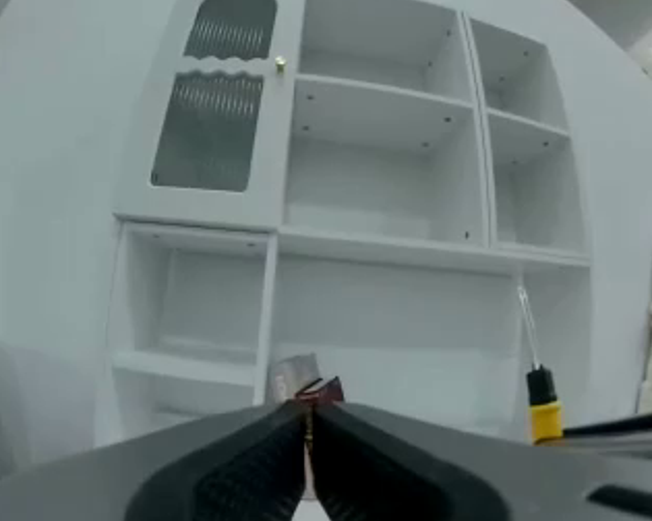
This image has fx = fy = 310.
**How far into the scene is point [371, 222], counting from the camera?
A. 67 inches B. 139 inches C. 32 inches**
C

**Hey, which is nearer the camera, point [176, 385] or point [305, 54]?
A. point [305, 54] B. point [176, 385]**
B

**For this image, determine the depth of point [367, 63].
A. 71 inches B. 149 inches C. 16 inches D. 34 inches**
D

**Roughly how far is point [425, 158] from point [367, 63] in the actual scene?
A. 7 inches B. 14 inches**
B

**Range to point [42, 77]?
A. 46 inches B. 30 inches**
B

**From this vantage point, how far off is point [425, 158]?
A. 21 inches B. 34 inches**
B

**Q: distance between point [305, 54] and point [367, 358]?
A. 232 inches B. 124 inches C. 66 inches D. 35 inches**
D

**What distance is point [367, 358] from the camera at?
A. 21 inches B. 10 inches C. 14 inches D. 31 inches**
D

